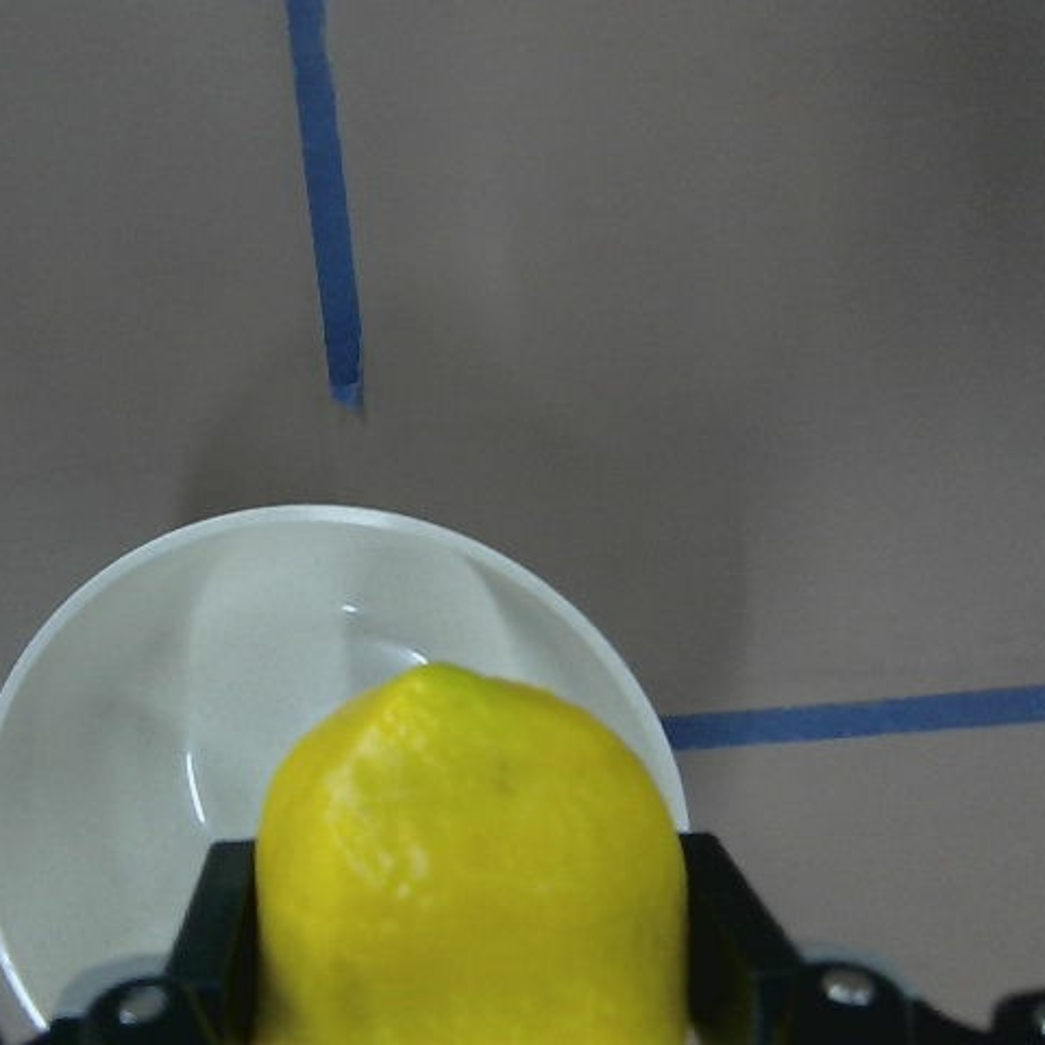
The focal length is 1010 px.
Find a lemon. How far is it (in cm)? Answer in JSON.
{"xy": [471, 871], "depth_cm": 13.0}
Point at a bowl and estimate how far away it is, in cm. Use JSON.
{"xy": [151, 708], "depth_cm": 26.2}
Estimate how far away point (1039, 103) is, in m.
0.241
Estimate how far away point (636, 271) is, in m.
0.256
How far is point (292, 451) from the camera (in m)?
0.272
